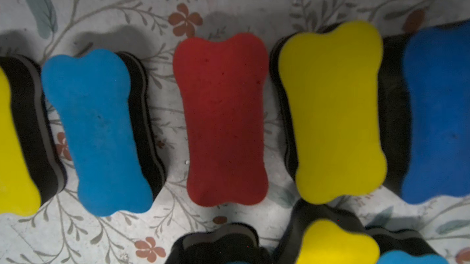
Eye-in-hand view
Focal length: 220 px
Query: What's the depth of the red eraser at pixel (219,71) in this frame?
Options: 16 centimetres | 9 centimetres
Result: 9 centimetres
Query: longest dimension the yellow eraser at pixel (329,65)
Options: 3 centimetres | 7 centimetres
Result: 7 centimetres
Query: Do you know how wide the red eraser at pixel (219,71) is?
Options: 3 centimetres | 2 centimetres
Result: 3 centimetres
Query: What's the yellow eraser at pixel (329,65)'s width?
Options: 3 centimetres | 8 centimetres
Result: 3 centimetres
